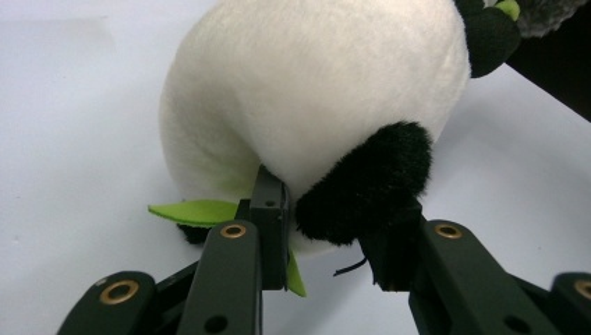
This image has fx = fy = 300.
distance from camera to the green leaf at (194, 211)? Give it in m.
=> 0.113
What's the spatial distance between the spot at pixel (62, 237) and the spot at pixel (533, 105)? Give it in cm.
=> 49.3
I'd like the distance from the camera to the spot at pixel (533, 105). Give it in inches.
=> 15.1
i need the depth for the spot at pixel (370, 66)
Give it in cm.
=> 9.2
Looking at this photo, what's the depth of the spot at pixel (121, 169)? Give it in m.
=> 0.165
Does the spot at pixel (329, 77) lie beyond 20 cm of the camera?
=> no
